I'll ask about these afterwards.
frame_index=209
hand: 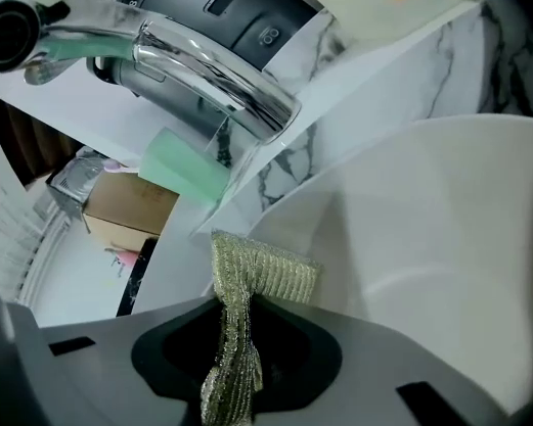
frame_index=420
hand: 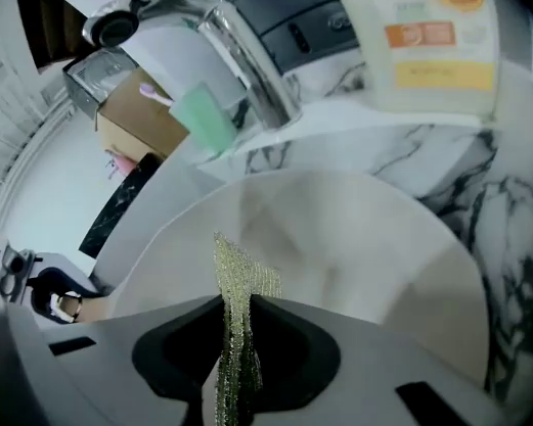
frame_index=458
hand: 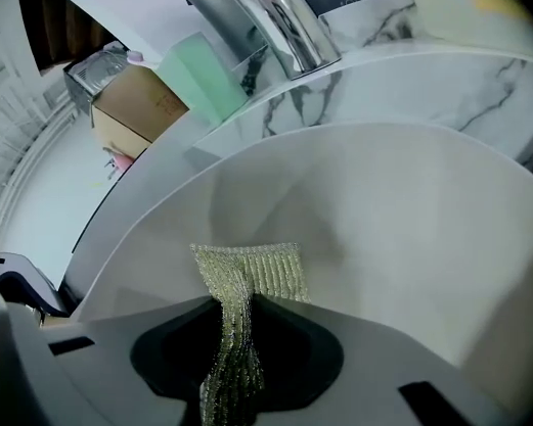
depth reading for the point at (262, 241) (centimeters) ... 13.2
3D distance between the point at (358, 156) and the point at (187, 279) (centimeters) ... 15.7
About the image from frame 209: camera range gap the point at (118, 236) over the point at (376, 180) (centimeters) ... 40.6
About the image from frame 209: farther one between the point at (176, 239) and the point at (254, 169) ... point at (176, 239)
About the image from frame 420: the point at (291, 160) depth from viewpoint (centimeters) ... 15.9
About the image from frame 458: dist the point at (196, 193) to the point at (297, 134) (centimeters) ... 8.7
